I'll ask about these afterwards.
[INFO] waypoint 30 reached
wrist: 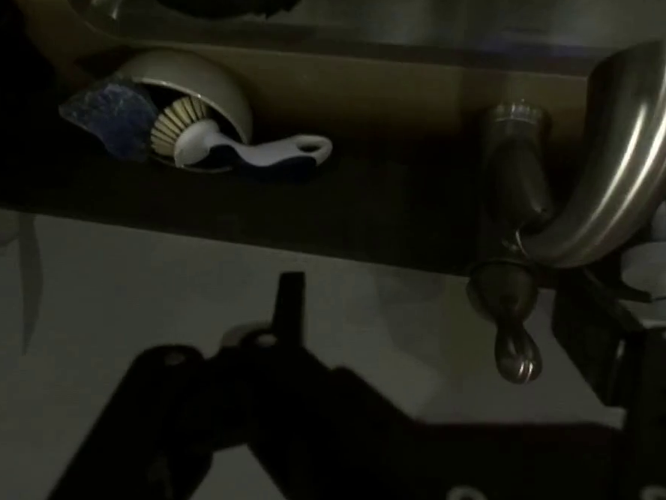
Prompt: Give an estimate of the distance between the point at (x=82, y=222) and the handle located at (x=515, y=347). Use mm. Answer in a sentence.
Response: The straight-line distance between the point at (x=82, y=222) and the handle located at (x=515, y=347) is 451 mm.

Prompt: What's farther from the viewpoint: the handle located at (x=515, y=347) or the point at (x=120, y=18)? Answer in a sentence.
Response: When the handle located at (x=515, y=347) and the point at (x=120, y=18) are compared by camera distance, the farther is the point at (x=120, y=18).

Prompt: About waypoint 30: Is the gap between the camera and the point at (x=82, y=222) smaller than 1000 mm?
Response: yes

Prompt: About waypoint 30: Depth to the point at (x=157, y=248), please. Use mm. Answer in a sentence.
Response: The point at (x=157, y=248) lies at roughly 550 mm from the camera.

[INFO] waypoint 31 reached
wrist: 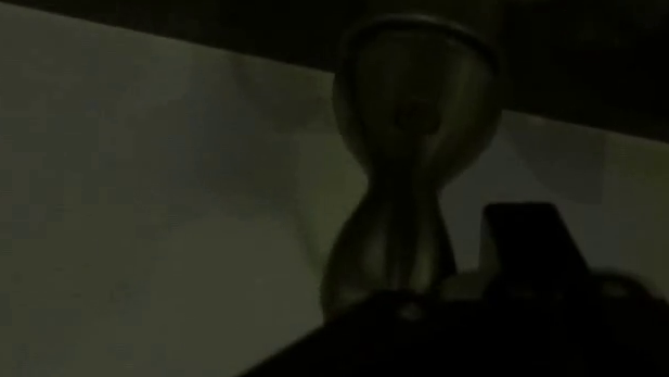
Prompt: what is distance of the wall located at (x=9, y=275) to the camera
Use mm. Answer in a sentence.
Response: The z-distance from the camera to the wall located at (x=9, y=275) is 326 mm.

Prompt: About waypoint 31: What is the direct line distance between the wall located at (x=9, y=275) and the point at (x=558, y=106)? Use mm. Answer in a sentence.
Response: Between the wall located at (x=9, y=275) and the point at (x=558, y=106), the distance is 235 mm.

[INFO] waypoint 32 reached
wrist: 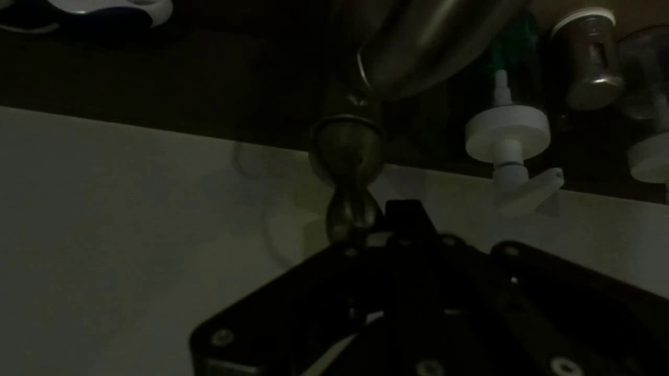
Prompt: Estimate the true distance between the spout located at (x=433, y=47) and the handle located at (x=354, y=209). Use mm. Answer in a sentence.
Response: In the real scene, the spout located at (x=433, y=47) and the handle located at (x=354, y=209) are separated by 74 mm, point to point.

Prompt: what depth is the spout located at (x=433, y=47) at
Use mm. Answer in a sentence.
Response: The distance between the lens and the spout located at (x=433, y=47) is 117 mm.

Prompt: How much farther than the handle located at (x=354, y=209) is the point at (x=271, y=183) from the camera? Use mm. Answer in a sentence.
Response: Along the optical axis, the point at (x=271, y=183) is offset behind the handle located at (x=354, y=209) by 180 mm.

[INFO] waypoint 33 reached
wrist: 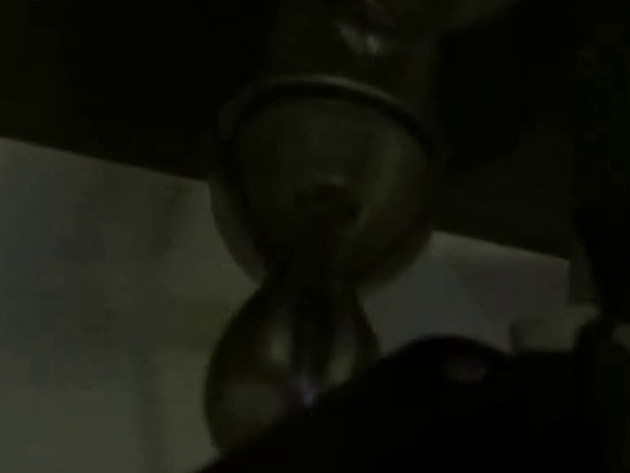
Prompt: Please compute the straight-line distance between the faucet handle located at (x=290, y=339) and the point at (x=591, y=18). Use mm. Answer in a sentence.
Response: The straight-line distance between the faucet handle located at (x=290, y=339) and the point at (x=591, y=18) is 242 mm.

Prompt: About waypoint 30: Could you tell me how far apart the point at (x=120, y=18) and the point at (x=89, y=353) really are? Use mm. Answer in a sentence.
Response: The vector from the point at (x=120, y=18) to the point at (x=89, y=353) has a length of 300 mm.

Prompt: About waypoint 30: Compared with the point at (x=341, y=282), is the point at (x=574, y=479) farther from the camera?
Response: no

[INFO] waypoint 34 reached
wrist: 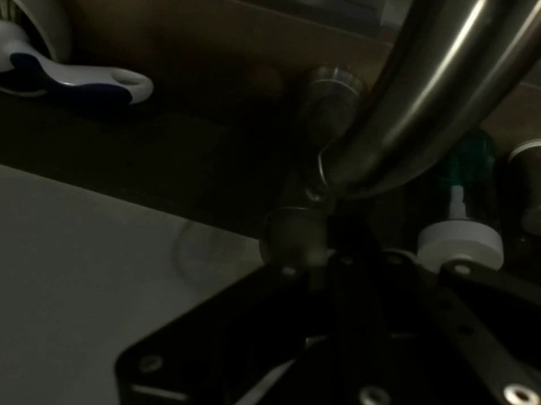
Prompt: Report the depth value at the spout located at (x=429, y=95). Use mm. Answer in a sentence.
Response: In camera coordinates, the spout located at (x=429, y=95) has a depth of 117 mm.

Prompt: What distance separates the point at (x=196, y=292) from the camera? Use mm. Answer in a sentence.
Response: Judging by eye, the point at (x=196, y=292) is 351 mm from the camera.

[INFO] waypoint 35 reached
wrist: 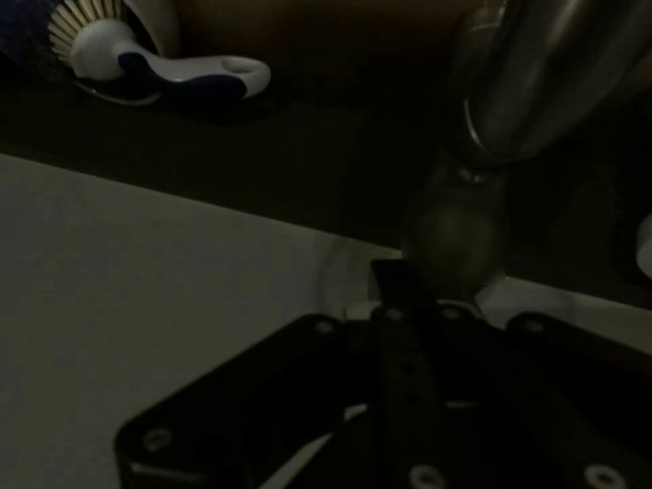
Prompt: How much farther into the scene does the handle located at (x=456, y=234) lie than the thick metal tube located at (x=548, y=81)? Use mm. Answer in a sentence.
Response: The depth of the handle located at (x=456, y=234) minus the depth of the thick metal tube located at (x=548, y=81) comes out to 106 mm.

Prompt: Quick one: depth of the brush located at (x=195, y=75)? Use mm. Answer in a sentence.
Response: The picture puts the brush located at (x=195, y=75) at a depth of 347 mm.

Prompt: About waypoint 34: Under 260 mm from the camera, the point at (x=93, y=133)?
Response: no

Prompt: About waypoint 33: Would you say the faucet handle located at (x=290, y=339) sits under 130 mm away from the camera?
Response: no

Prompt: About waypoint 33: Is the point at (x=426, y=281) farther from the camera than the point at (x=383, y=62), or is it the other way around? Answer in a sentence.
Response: Of the two, the point at (x=426, y=281) and the point at (x=383, y=62), the farther is the point at (x=426, y=281).

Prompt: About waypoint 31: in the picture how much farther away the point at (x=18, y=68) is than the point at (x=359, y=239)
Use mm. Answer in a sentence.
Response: The camera's distance to the point at (x=18, y=68) is greater than its distance to the point at (x=359, y=239) by 187 mm.

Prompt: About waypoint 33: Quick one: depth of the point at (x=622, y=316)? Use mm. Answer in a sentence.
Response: Relative to the camera, the point at (x=622, y=316) sits at a depth of 131 mm.

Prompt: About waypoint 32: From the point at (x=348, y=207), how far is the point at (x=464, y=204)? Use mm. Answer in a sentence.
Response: From the point at (x=348, y=207) to the point at (x=464, y=204) it is 225 mm.

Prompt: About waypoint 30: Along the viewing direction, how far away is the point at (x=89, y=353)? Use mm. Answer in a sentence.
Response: From where the picture was taken, the point at (x=89, y=353) is about 514 mm away.

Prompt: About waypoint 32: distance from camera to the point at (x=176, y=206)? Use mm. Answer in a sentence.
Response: The point at (x=176, y=206) has a depth from the camera of 329 mm.

